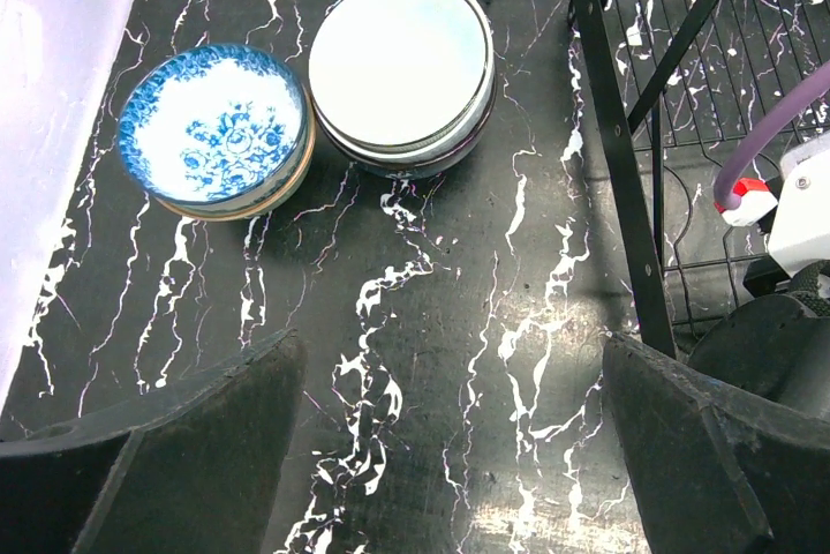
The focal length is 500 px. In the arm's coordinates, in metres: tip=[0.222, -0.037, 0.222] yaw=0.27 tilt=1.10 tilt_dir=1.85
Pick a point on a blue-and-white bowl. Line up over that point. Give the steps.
Blue-and-white bowl: at (217, 118)
Going straight down, the gripper lands at: (460, 372)
Error right in the image ≈ -0.169 m
Error up in the image ≈ 0.171 m
Image right, in the arm's axes = (cos(yaw), sin(yaw)) = (cos(0.27), sin(0.27)) = (0.964, 0.267)
Image up, in the arm's axes = (-sin(yaw), cos(yaw)) = (-0.267, 0.964)
Move = error right · image right + error up · image up = -0.169 · (0.964, 0.267) + 0.171 · (-0.267, 0.964) = (-0.209, 0.120) m
Goal = tip + move = (0.222, -0.037) + (-0.209, 0.120) = (0.013, 0.083) m
Distance to move = √((-0.209)² + 0.120²) = 0.241 m
Lined up before the move (within 0.02 m)? 0.241 ≥ 0.02, so no
